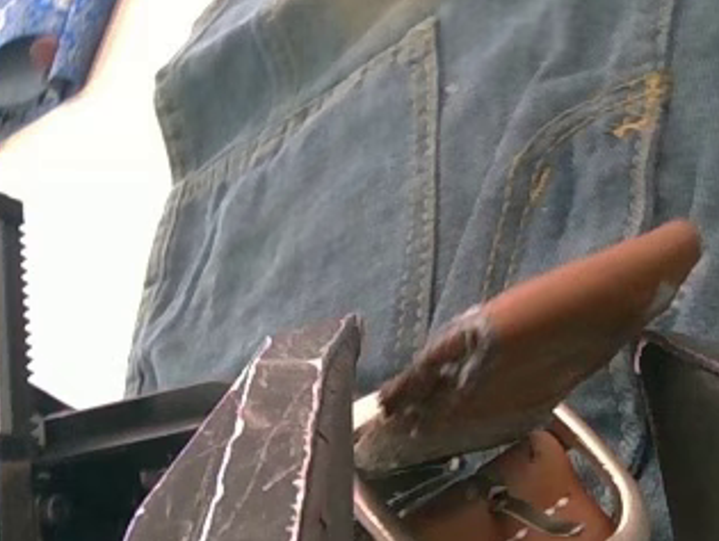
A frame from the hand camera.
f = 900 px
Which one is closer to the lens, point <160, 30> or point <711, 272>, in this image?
point <711, 272>

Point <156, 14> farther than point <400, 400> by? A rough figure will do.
47 centimeters

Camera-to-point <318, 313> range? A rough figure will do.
29 centimeters

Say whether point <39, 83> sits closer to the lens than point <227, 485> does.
no

